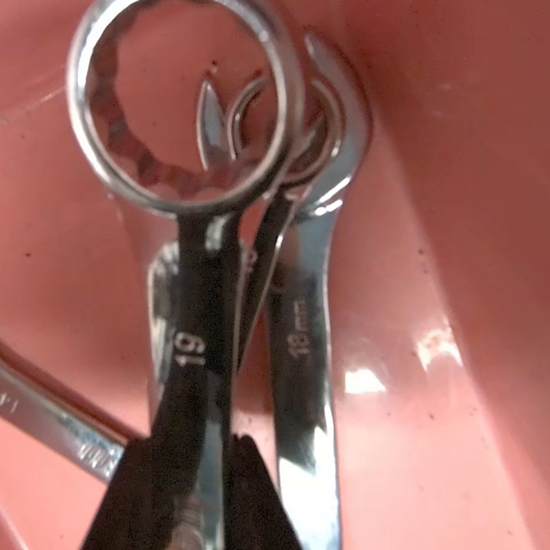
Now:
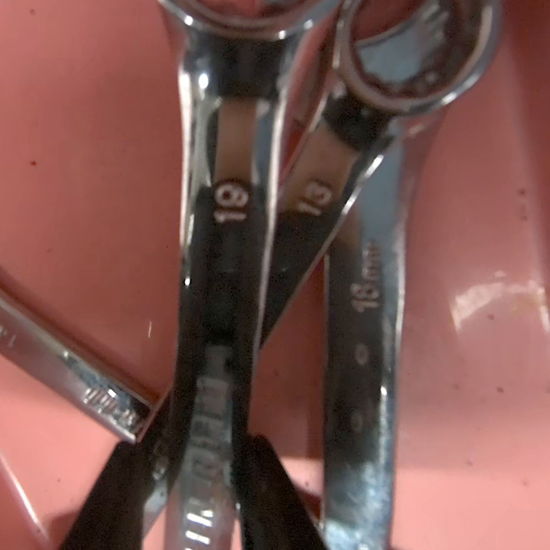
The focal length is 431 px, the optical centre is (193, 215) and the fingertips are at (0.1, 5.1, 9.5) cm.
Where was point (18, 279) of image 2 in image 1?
[19, 352]
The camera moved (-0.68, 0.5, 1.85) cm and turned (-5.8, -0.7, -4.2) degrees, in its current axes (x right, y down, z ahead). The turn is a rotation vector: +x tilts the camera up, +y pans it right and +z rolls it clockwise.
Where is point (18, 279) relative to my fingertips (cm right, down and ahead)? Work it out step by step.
Same point in image 1: (19, 352)
Lens distortion: small, but non-square pixels can throw off triangulation
Depth: about 9.5 cm
Right of the camera = (x - centre x) * depth / focal length = (18 - 193) * 9.5 / 431 = -3.9 cm
Down from the camera = (y - centre y) * depth / focal length = (279 - 215) * 9.5 / 431 = 1.4 cm
From the fingertips = (right, down, depth) - fingertips = (-3.9, 1.4, 9.5) - (0.1, 5.1, 9.5) = (-4.0, -3.7, 0.0) cm
Would closing now pinch that exact spot? no
